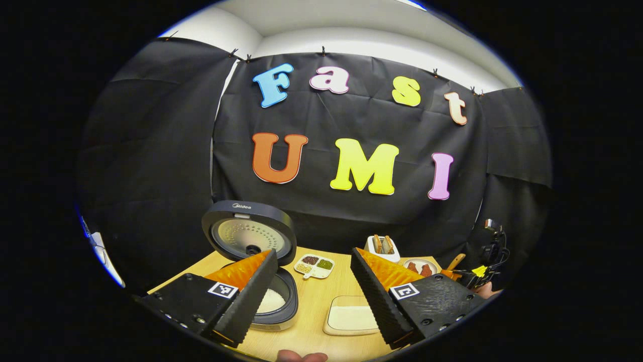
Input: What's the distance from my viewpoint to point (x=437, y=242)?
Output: Close to 67.6cm.
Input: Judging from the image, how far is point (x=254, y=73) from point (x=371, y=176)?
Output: About 99.9cm apart.
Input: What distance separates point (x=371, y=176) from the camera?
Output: Roughly 77.2cm from the viewpoint.
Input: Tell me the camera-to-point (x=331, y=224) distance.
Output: Somewhere near 78.8cm.
